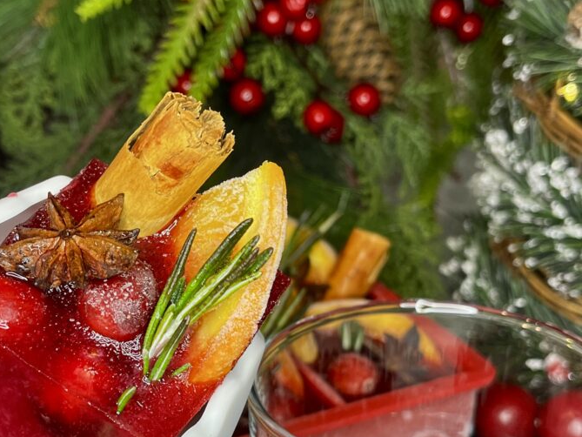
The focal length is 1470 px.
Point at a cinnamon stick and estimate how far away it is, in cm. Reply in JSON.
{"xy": [165, 163], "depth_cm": 28.4}
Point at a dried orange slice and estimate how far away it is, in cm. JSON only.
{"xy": [210, 232], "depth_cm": 29.1}
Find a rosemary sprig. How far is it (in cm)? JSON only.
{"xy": [195, 299], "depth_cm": 27.7}
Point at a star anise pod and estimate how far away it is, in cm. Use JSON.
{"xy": [70, 247], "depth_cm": 28.0}
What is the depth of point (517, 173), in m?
0.406
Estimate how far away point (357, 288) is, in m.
0.421
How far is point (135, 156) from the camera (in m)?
0.289
